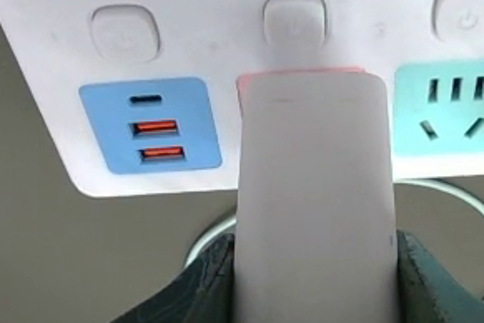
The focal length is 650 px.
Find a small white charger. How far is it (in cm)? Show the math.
Location: (316, 313)
Endpoints: (237, 231), (395, 231)
Span in pixels = 395 - 237 = 158 px
Actual span ≈ 2.9 cm
Distance = focal length * actual span / span in pixels = 650 * 2.9 / 158 = 11.9 cm
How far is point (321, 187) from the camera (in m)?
0.122
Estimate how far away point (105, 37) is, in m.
0.159
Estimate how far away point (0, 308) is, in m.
0.299
